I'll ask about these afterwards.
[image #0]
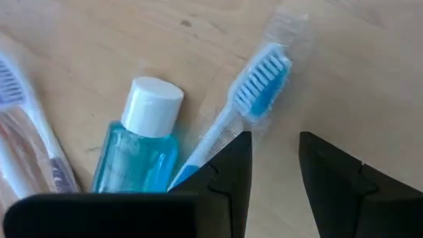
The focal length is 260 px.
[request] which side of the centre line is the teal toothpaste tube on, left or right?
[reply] Left
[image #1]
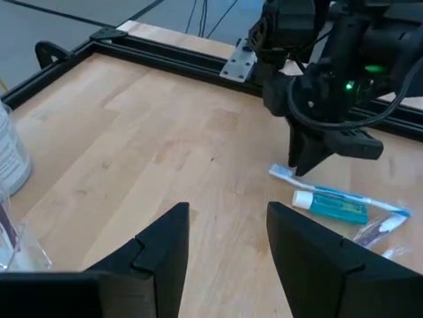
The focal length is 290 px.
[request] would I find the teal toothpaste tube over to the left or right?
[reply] Right
